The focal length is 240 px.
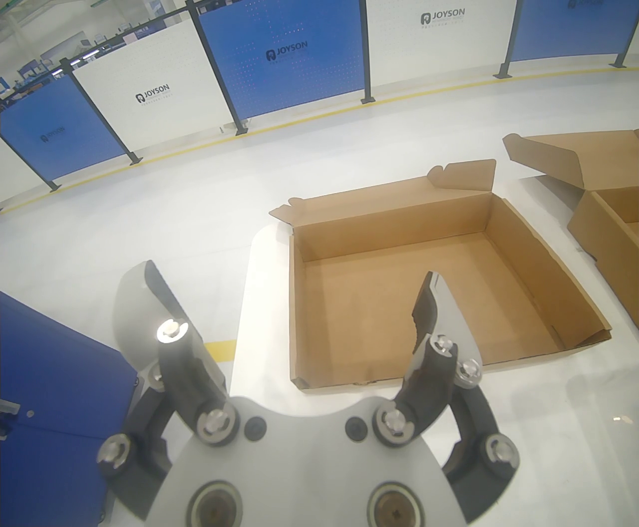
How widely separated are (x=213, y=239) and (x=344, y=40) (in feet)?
7.94

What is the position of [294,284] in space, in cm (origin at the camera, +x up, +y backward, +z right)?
(-2.7, -31.4, -2.1)

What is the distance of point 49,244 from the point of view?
229.5cm

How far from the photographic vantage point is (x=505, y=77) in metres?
2.52

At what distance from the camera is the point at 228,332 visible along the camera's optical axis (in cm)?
124.3

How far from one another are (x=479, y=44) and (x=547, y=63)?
3.154 feet

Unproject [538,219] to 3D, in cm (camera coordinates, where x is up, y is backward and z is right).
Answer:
(7.3, -37.9, 38.3)

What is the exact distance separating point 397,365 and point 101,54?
12.905 feet

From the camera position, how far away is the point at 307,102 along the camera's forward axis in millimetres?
2819

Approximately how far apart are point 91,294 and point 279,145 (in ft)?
6.95

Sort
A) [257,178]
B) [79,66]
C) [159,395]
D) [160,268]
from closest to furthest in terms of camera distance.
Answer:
1. [159,395]
2. [160,268]
3. [257,178]
4. [79,66]

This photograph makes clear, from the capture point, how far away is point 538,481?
192mm

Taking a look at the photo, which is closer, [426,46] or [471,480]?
[471,480]

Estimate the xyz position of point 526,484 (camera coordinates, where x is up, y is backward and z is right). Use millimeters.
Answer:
(-205, -193, 201)

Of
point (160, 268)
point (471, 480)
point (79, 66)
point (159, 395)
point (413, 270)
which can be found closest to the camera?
point (471, 480)

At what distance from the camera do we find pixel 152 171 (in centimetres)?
283.9

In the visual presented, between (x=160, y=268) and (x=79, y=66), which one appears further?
(x=79, y=66)

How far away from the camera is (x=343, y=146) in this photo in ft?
7.25

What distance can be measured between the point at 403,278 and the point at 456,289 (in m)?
0.07

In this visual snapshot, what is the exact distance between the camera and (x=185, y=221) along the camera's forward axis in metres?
1.98

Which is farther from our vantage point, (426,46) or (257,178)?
(426,46)

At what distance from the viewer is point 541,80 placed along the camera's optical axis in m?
2.34

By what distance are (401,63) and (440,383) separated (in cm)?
342.2
